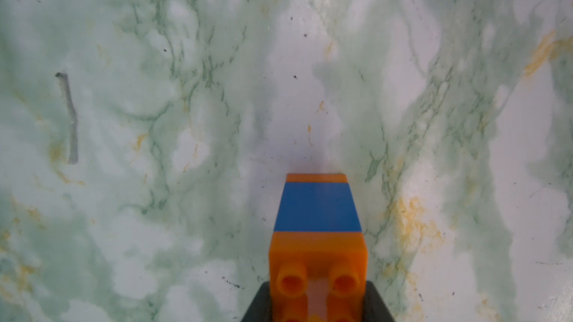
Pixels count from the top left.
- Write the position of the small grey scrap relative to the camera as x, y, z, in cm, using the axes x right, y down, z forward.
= -11.4, -0.7, 12.0
